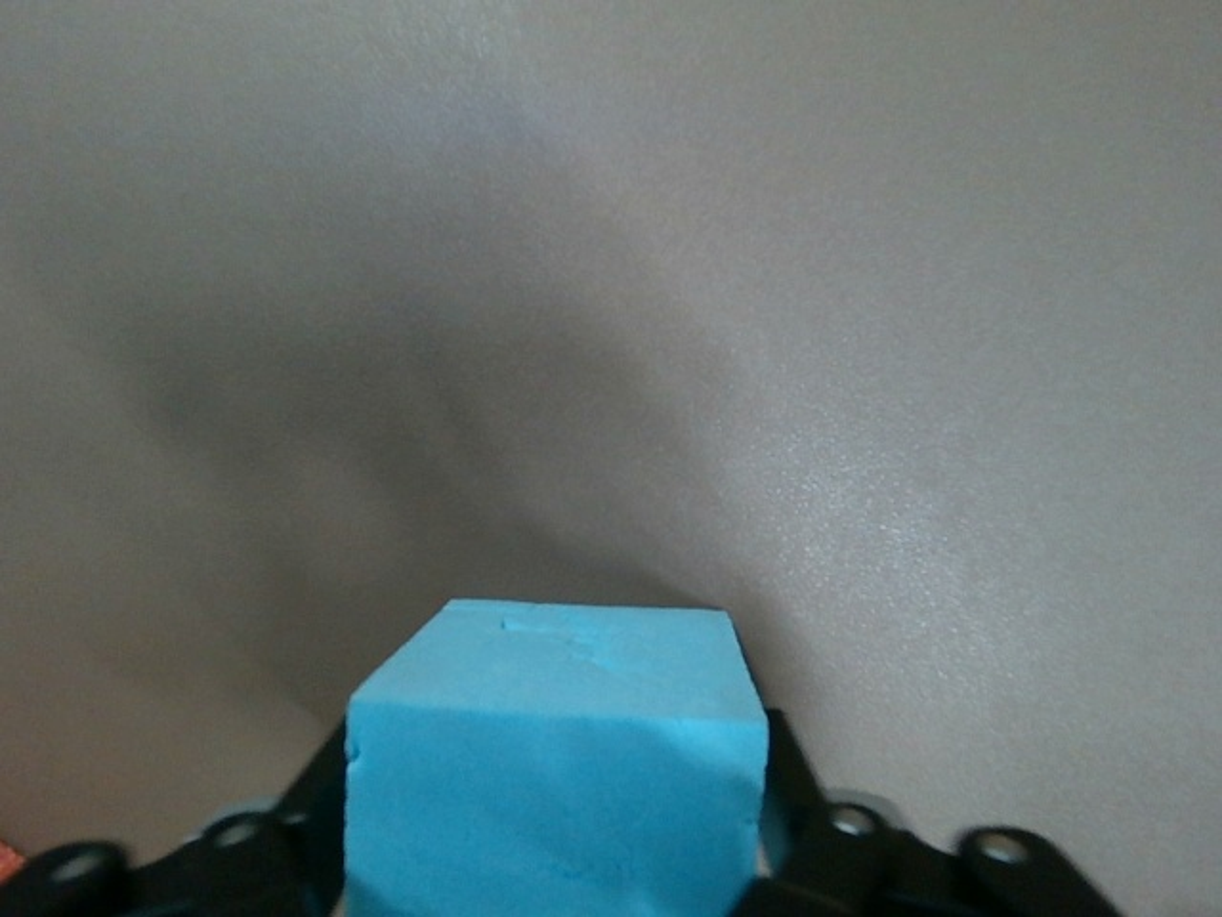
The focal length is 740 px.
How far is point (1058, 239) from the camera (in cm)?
15.1
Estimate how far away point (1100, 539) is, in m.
0.156
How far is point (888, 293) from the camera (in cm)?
15.3
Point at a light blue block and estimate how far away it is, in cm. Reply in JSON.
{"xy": [558, 759], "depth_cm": 10.3}
